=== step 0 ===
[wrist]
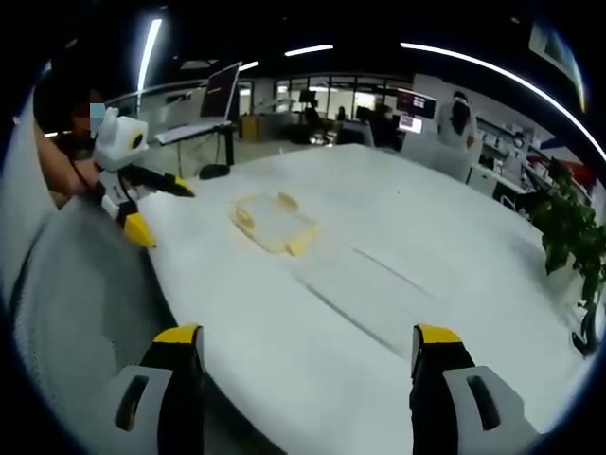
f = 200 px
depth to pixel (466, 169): 1.74 m
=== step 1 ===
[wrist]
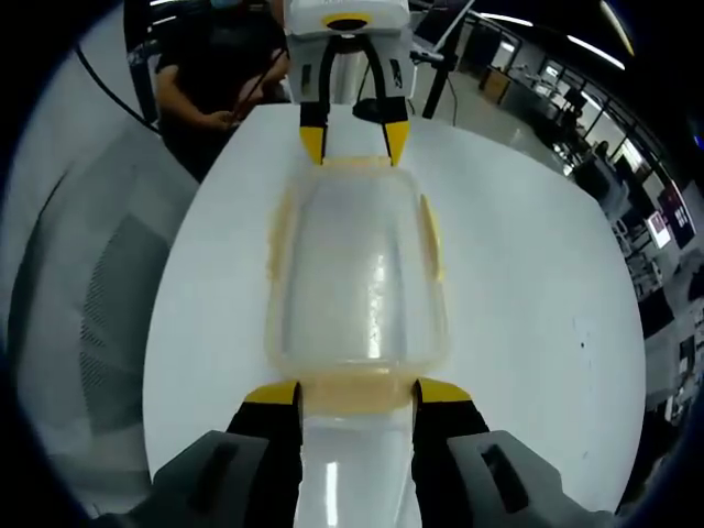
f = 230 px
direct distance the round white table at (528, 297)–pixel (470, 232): 0.12 m
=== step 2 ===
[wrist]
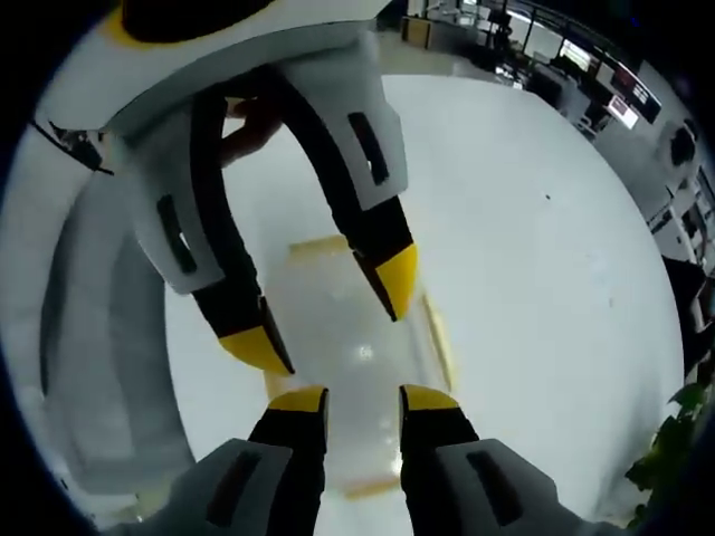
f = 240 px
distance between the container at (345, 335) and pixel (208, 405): 0.17 m
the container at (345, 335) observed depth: 0.21 m
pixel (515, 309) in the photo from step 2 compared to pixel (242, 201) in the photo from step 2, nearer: pixel (515, 309) in the photo from step 2
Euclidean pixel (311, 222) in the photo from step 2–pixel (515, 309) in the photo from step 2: 0.25 m
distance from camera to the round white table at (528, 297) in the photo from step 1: 0.25 m
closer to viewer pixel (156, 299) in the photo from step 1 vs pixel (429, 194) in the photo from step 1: pixel (156, 299) in the photo from step 1
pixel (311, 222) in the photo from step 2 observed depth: 0.26 m
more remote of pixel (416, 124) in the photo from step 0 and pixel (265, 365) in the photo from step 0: pixel (416, 124) in the photo from step 0
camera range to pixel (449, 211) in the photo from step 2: 0.27 m
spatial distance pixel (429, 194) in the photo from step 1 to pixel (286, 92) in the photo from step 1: 0.77 m
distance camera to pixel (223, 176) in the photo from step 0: 0.56 m
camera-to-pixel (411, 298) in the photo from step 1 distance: 0.22 m
